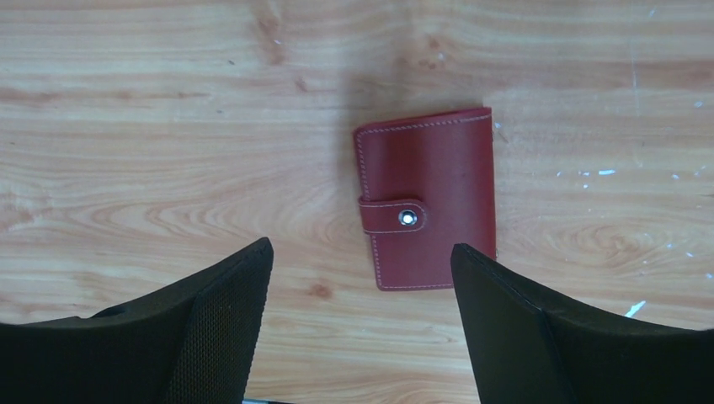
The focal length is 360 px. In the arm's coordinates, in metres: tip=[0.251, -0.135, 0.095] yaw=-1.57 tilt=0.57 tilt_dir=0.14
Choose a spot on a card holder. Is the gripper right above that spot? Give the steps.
Card holder: pixel (424, 155)
Where the gripper would land: (373, 203)
Gap right in the image ≈ 0.027 m
Gap up in the image ≈ 0.029 m
Image right, in the arm's axes = (cos(yaw), sin(yaw)) = (cos(-1.57), sin(-1.57)) = (0.001, -1.000)
Image up, in the arm's axes = (-sin(yaw), cos(yaw)) = (1.000, 0.001)
Move = gap right · image right + gap up · image up = 0.027 · (0.001, -1.000) + 0.029 · (1.000, 0.001) = (0.029, -0.027) m
New position = tip + move = (0.251, -0.135) + (0.029, -0.027) = (0.280, -0.162) m
Distance to move = √(0.029² + (-0.027)²) = 0.040 m
Lined up (within 0.02 m)? 0.040 ≥ 0.02, so no
